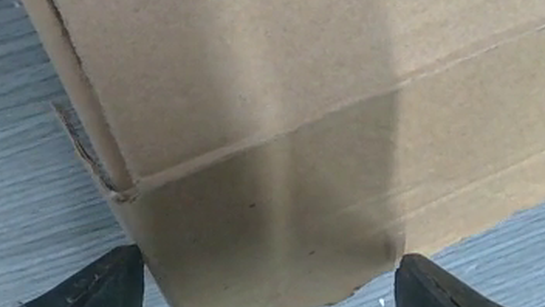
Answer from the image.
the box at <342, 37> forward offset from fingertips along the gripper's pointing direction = 0.01 m
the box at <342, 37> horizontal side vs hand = right
